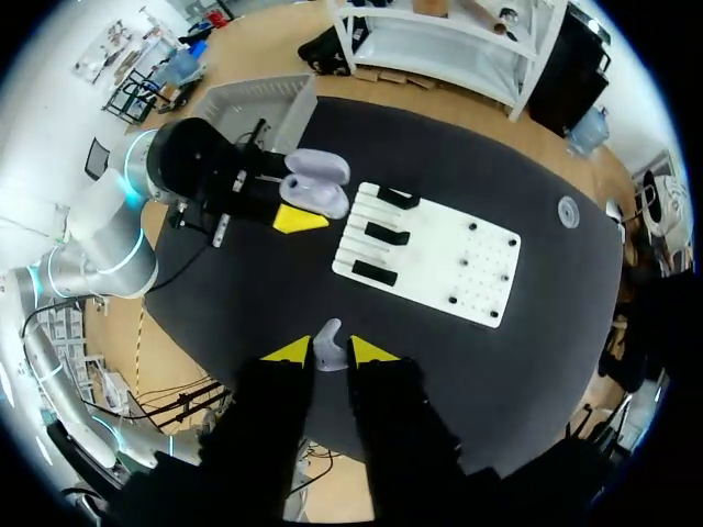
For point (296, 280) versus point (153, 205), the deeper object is point (153, 205).
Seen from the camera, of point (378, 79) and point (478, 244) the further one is point (378, 79).
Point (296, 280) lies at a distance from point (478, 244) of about 311mm.
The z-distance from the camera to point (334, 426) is 348mm.
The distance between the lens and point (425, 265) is 342mm.
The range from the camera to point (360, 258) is 367mm.
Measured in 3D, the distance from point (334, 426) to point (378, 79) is 1778mm.
